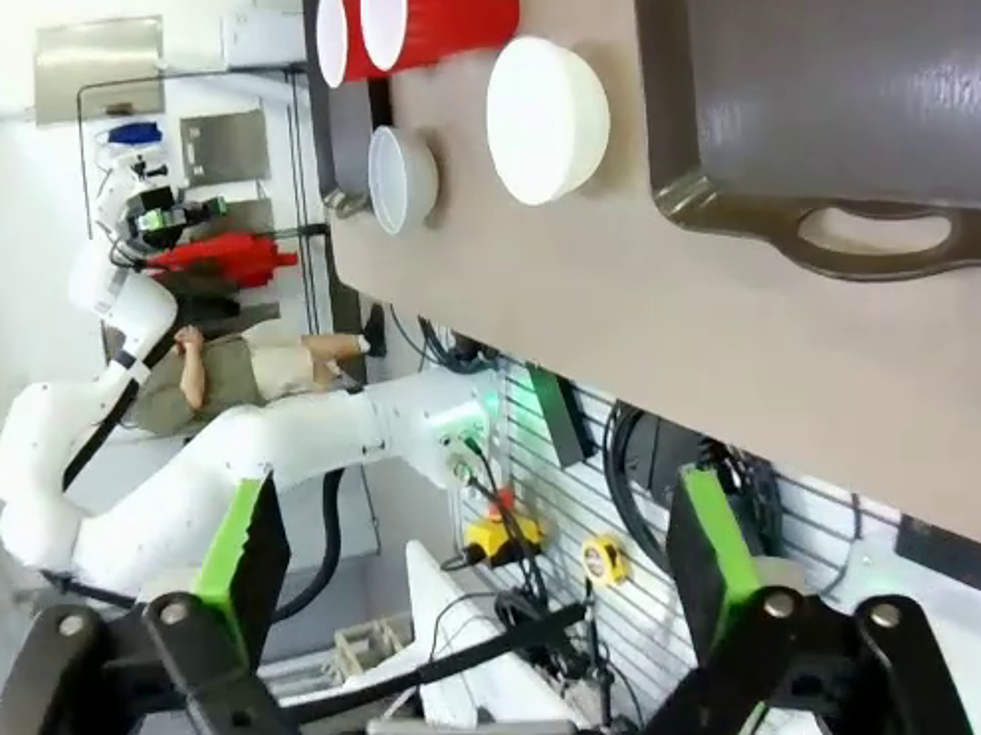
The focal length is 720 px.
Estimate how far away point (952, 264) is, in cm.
24.3
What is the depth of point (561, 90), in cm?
43.9
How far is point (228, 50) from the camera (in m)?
3.82
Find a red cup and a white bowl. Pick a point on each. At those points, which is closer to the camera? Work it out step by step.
Red cup: at (431, 8), depth ≈ 51.1 cm
White bowl: at (545, 98), depth ≈ 45.5 cm
Depths: 45.5 < 51.1
Answer: white bowl
